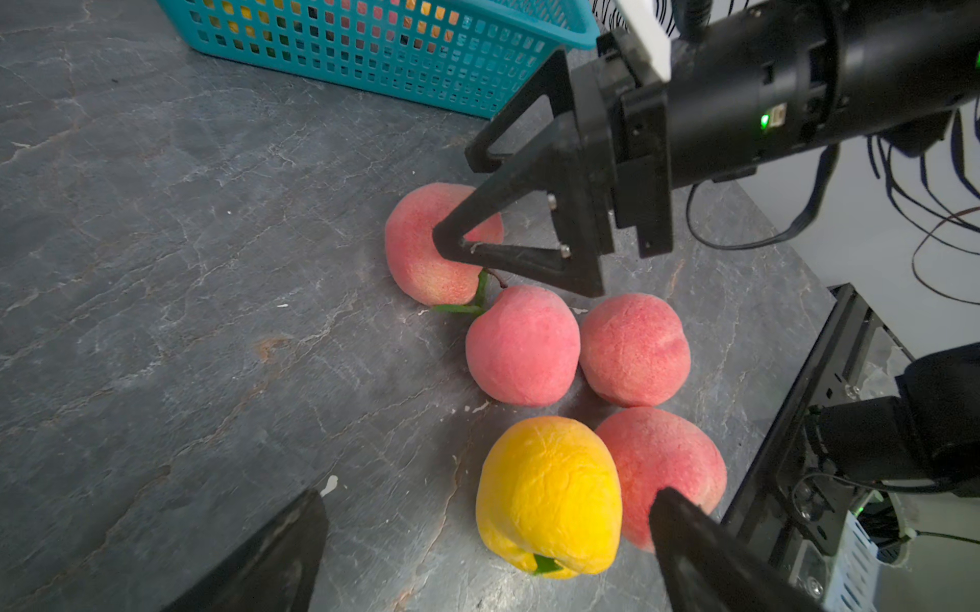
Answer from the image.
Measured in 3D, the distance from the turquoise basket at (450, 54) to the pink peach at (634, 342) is 26.0 centimetres.
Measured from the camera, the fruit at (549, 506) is 15.3 centimetres away.
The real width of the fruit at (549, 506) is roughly 6.9 centimetres.
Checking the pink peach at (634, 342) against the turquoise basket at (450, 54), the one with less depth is the pink peach.
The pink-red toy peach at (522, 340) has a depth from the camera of 19.1 centimetres.
